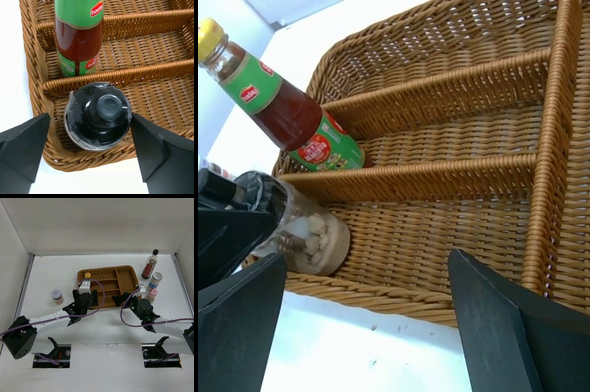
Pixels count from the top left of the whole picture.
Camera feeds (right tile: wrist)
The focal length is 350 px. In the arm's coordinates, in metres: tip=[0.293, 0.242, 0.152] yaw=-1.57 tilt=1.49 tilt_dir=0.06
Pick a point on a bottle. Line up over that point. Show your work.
Bottle: pixel (284, 110)
Where the gripper would land: (442, 304)
Error right in the image ≈ -0.085 m
Error up in the image ≈ 0.159 m
Image right, in the arm's axes = (cos(yaw), sin(yaw)) = (cos(-1.57), sin(-1.57)) = (0.001, -1.000)
Image up, in the arm's axes = (-sin(yaw), cos(yaw)) = (1.000, 0.001)
Move = error right * image right + error up * image up = -0.085 * (0.001, -1.000) + 0.159 * (1.000, 0.001) = (0.159, 0.085) m
New position = tip + move = (0.293, 0.242) + (0.159, 0.085) = (0.452, 0.327) m
Distance to move = sqrt(0.159^2 + 0.085^2) = 0.180 m
Lined up before moving (within 0.02 m)? 0.180 >= 0.02, so no
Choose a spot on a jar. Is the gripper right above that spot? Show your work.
Jar: pixel (301, 233)
Where the gripper would land: (442, 304)
Error right in the image ≈ -0.109 m
Error up in the image ≈ 0.078 m
Image right, in the arm's axes = (cos(yaw), sin(yaw)) = (cos(-1.57), sin(-1.57)) = (0.001, -1.000)
Image up, in the arm's axes = (-sin(yaw), cos(yaw)) = (1.000, 0.001)
Move = error right * image right + error up * image up = -0.109 * (0.001, -1.000) + 0.078 * (1.000, 0.001) = (0.078, 0.109) m
New position = tip + move = (0.293, 0.242) + (0.078, 0.109) = (0.371, 0.351) m
Distance to move = sqrt(0.078^2 + 0.109^2) = 0.134 m
Lined up (within 0.02 m)? 0.134 >= 0.02, so no
